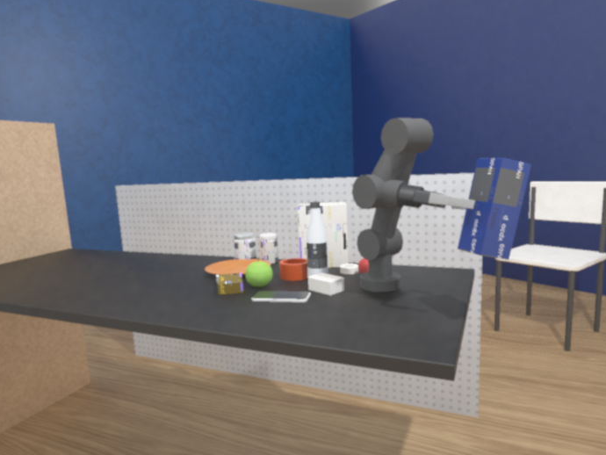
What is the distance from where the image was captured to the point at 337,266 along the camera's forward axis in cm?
145.9

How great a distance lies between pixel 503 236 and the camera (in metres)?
0.902

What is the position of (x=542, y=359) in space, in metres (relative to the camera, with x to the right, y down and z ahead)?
(1.205, 0.667, 2.254)

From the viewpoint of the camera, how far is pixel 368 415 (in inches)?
71.24

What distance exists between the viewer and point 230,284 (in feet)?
3.946

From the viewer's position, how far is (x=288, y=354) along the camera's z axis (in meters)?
0.868

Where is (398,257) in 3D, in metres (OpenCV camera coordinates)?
(0.386, 0.124, 1.804)

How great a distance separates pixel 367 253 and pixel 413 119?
35.1 cm

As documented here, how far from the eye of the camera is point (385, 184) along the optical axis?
106.1cm

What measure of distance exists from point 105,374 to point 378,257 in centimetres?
179.2

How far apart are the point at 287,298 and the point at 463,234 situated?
0.447m

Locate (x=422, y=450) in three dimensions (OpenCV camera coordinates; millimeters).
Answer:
(428, 802, 1585)

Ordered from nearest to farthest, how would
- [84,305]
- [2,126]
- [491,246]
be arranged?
1. [491,246]
2. [84,305]
3. [2,126]

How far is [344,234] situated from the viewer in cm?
144.3

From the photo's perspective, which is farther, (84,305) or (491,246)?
(84,305)

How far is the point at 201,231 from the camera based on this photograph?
7.124 ft

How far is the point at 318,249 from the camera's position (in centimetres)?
127.6

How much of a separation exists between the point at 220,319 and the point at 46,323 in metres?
1.379

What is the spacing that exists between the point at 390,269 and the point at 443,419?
37.11 inches

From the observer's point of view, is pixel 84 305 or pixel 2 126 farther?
pixel 2 126

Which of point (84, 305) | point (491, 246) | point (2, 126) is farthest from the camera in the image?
point (2, 126)

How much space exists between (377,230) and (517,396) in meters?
1.283

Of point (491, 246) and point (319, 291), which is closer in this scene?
point (491, 246)
